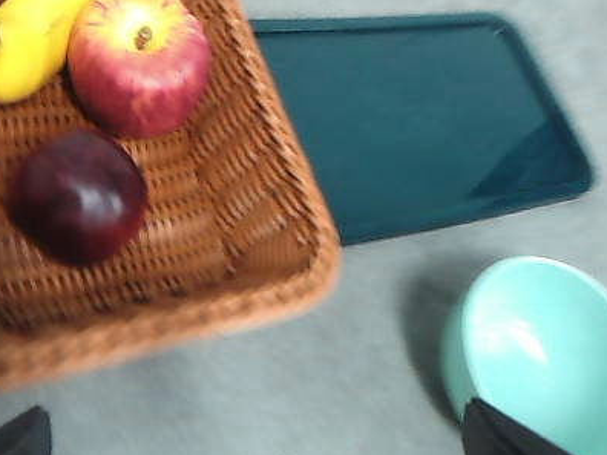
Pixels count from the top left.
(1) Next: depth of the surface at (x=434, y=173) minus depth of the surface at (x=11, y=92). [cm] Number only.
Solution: 15.1
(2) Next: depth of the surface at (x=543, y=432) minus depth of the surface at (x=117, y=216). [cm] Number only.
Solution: 11.4
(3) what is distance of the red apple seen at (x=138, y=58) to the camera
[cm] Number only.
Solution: 32.6
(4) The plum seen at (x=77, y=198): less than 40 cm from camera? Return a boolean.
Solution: true
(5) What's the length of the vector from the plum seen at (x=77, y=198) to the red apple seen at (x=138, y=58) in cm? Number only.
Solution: 7.8
